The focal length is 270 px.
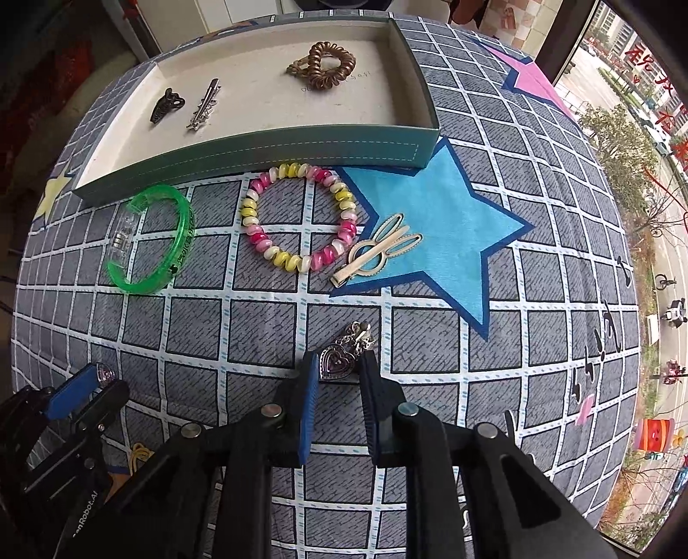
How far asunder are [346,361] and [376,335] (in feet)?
0.065

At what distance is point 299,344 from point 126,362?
122 mm

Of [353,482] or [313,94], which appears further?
[313,94]

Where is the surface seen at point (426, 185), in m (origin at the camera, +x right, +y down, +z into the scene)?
(0.055, -0.066, 0.146)

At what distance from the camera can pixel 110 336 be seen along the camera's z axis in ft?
0.439

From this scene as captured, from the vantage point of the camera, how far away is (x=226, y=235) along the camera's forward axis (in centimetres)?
14.5

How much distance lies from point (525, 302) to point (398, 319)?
0.082m

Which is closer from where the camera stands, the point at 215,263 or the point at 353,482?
the point at 353,482

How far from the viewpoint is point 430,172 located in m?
0.148

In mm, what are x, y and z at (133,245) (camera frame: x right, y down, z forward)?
(-148, -35, 148)

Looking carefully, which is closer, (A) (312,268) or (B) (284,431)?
(B) (284,431)

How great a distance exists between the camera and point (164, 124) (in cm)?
17.0

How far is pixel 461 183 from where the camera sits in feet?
0.479

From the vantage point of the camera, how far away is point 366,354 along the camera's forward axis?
4.54 inches

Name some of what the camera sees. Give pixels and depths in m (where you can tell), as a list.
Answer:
- pink-yellow bead bracelet (299, 223)
- cream rabbit clip (379, 253): 0.138 m
- yellow hair tie (140, 458)

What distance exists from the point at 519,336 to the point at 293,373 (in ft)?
0.420

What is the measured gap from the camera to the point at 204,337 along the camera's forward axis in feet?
0.437

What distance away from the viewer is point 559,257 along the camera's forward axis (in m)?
0.133
